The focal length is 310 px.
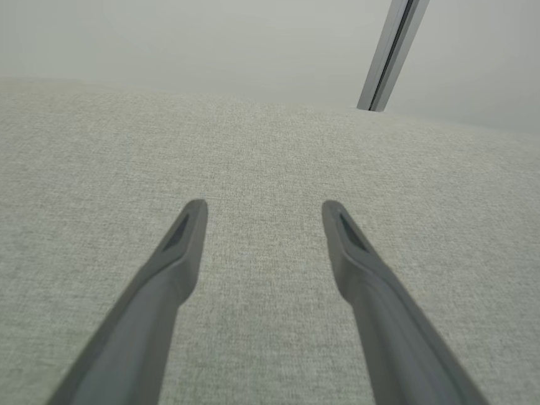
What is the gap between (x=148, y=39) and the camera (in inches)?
22.62

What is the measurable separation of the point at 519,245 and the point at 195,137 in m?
0.25

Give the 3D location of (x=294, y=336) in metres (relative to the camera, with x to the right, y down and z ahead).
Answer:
(0.011, 0.061, 0.139)

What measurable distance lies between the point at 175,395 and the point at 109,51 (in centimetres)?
67.0

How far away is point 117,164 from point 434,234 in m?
0.22

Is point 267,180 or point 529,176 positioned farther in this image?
point 529,176

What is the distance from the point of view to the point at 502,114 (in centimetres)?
66.3

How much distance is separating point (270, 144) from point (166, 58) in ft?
1.54

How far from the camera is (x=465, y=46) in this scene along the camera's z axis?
1.874ft

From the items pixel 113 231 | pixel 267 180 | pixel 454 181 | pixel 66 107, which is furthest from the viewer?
pixel 66 107

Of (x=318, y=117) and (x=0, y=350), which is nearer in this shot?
(x=0, y=350)

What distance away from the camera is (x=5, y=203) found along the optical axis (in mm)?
176

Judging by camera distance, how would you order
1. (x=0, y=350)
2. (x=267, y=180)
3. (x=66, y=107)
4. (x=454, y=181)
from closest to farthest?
(x=0, y=350) < (x=267, y=180) < (x=454, y=181) < (x=66, y=107)

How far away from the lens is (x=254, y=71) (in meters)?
0.61

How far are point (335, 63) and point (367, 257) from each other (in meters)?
0.61

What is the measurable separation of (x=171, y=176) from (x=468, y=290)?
0.19m

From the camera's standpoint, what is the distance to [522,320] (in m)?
0.16

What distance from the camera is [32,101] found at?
27.8 cm

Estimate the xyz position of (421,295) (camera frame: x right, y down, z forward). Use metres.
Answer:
(0.080, 0.049, 0.161)

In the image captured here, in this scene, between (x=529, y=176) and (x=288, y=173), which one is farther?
(x=529, y=176)

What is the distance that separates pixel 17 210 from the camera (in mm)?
173

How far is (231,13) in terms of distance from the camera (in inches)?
21.32

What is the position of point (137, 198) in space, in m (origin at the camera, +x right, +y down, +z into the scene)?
(-0.082, -0.003, 0.190)
